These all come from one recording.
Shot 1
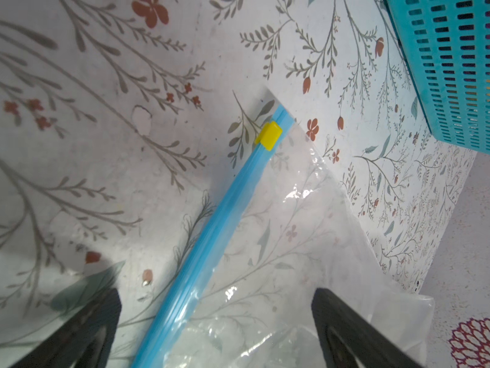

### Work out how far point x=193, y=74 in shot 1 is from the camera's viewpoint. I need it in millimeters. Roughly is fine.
96 mm.

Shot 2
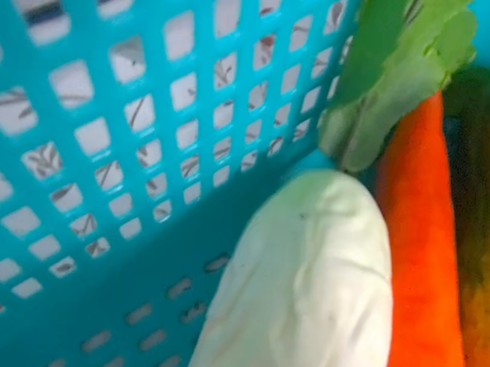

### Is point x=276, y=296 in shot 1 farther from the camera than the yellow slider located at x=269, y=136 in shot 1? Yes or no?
Yes.

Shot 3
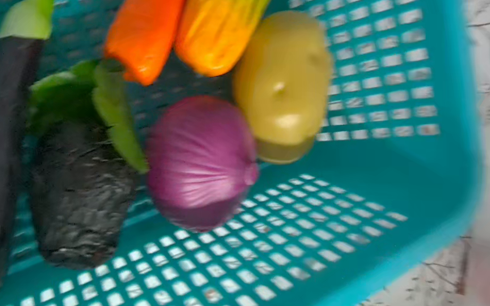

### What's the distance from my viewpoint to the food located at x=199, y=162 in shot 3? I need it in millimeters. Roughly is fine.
185 mm.

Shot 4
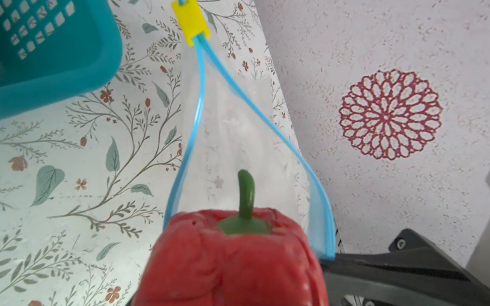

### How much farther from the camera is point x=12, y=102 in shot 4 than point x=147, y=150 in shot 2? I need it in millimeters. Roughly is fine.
21 mm.

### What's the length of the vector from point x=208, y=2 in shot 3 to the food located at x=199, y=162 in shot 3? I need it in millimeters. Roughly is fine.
87 mm.

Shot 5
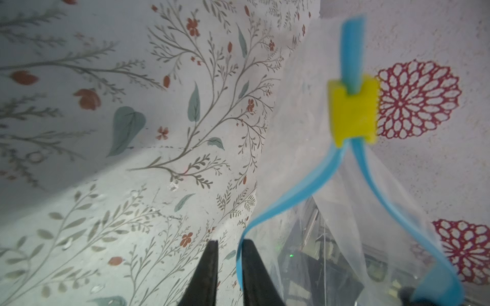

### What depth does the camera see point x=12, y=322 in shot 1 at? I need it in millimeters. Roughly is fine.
70 mm.

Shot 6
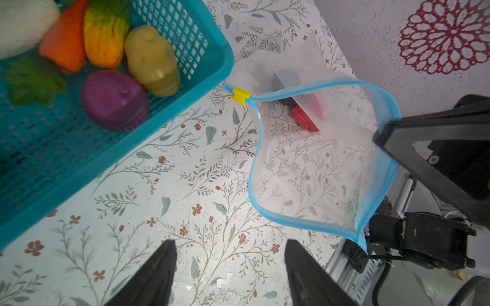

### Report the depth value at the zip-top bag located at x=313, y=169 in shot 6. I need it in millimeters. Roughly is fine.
384 mm.

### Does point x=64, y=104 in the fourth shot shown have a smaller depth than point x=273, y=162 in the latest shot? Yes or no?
Yes.

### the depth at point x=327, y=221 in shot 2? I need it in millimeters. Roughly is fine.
99 mm.

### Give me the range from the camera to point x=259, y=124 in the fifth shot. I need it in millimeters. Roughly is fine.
244 mm.

